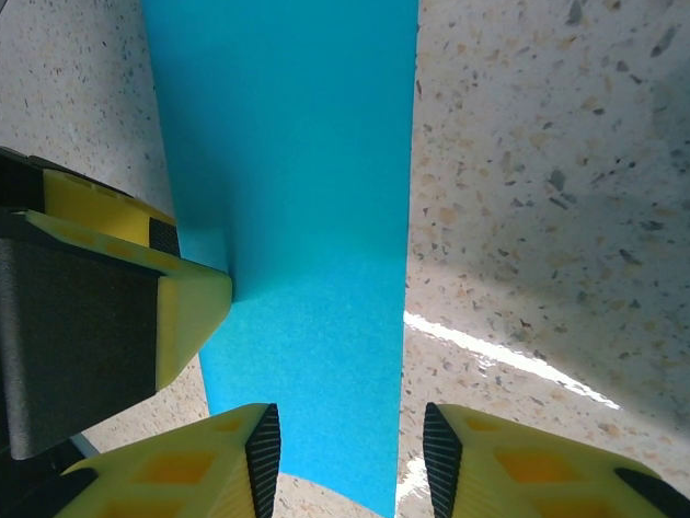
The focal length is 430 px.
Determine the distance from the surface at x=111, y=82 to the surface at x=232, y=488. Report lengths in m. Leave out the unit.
0.200
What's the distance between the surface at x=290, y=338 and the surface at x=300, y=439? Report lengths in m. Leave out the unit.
0.046
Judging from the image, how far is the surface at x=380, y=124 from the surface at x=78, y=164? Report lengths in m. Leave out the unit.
0.210
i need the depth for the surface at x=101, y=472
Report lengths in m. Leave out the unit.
0.061
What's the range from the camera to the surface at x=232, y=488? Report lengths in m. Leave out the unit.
0.061
